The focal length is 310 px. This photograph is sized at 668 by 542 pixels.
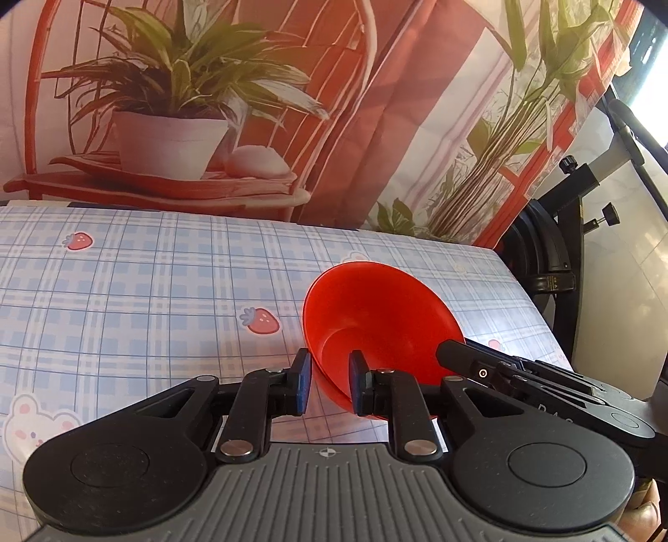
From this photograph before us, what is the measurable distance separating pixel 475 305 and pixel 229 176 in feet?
1.18

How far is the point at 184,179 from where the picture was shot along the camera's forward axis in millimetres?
351

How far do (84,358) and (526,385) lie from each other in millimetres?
266

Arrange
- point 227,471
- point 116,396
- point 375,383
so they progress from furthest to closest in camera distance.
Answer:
point 116,396 → point 375,383 → point 227,471

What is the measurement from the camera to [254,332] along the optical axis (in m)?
0.23

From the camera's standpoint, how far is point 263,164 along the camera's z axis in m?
0.39

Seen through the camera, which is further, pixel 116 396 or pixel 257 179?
pixel 257 179

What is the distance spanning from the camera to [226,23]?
0.734 ft

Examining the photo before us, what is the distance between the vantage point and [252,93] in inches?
11.85

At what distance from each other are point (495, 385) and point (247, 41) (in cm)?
37.1

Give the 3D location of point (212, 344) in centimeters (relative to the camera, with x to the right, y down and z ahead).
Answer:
(-8.3, 4.5, 21.2)

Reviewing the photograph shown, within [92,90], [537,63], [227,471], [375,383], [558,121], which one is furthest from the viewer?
[558,121]

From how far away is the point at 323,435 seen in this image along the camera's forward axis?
0.20 m

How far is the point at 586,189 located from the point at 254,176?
0.76m

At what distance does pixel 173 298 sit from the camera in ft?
0.73

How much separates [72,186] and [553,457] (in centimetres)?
48.3

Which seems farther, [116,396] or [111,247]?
[111,247]

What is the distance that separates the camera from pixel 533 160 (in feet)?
1.66

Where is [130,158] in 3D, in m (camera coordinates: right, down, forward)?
(-0.240, -0.149, 0.303)

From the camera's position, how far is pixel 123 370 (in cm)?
17.0

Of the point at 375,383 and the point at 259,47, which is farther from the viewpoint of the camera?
the point at 259,47

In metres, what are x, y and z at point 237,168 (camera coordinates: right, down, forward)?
(-0.117, -0.147, 0.378)

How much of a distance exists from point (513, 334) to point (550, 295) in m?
0.44
